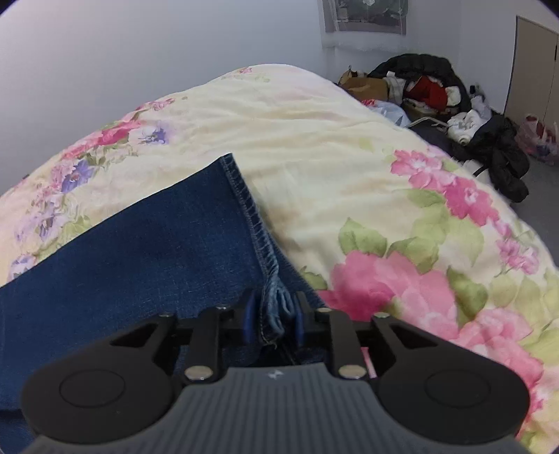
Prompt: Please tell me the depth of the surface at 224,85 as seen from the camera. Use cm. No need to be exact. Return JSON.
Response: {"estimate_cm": 57}

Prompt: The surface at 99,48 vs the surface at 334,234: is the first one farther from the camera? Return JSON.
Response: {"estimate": true}

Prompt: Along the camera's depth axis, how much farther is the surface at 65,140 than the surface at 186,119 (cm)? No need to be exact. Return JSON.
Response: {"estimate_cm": 81}

